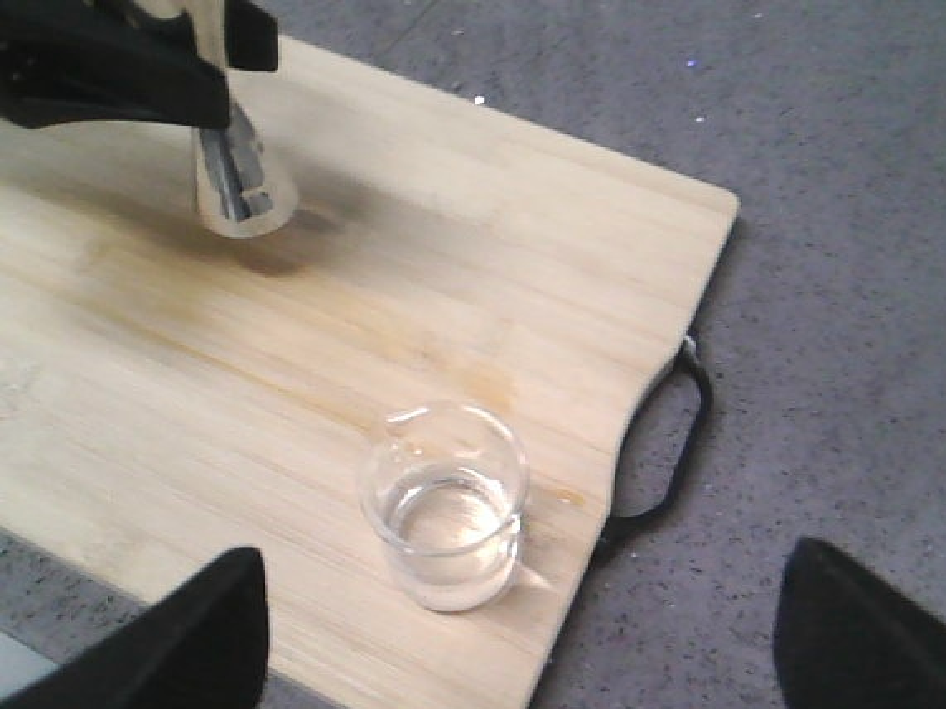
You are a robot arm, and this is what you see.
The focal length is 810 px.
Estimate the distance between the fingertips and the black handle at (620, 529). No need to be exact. 18 centimeters.
